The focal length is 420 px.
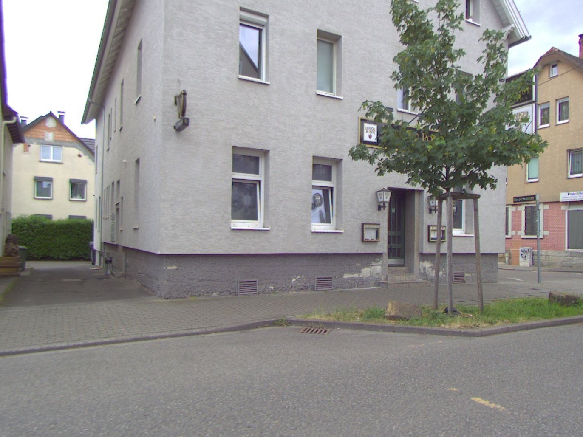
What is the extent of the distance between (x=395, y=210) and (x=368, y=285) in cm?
288

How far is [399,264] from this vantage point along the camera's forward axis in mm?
12538

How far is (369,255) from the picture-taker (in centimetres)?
1162

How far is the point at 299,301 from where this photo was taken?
886 cm

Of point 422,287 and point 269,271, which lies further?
point 422,287

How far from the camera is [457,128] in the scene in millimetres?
7973

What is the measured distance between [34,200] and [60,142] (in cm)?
497

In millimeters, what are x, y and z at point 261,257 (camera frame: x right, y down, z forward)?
(-724, 903, 10026)

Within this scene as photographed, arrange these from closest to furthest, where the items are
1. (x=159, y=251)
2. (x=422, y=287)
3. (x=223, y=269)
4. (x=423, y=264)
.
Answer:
(x=159, y=251)
(x=223, y=269)
(x=422, y=287)
(x=423, y=264)

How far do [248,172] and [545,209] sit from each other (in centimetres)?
2146

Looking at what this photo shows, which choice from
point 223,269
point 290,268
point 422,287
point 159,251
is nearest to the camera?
point 159,251

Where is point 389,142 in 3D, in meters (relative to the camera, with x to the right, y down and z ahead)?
(1.90, -1.41, 8.17)

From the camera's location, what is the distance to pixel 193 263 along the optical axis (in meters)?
9.22

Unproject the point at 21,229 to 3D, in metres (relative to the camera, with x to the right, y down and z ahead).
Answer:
(-19.71, 0.75, 30.22)

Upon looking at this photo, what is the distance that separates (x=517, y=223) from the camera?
26053 mm

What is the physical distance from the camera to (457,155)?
7.18m

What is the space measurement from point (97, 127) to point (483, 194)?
19.2 meters

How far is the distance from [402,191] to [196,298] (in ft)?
23.3

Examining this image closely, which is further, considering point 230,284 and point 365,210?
point 365,210

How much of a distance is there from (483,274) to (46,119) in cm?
3423

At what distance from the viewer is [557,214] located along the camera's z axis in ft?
79.1

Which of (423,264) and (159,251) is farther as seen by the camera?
(423,264)

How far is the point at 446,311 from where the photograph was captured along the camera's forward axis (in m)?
7.55
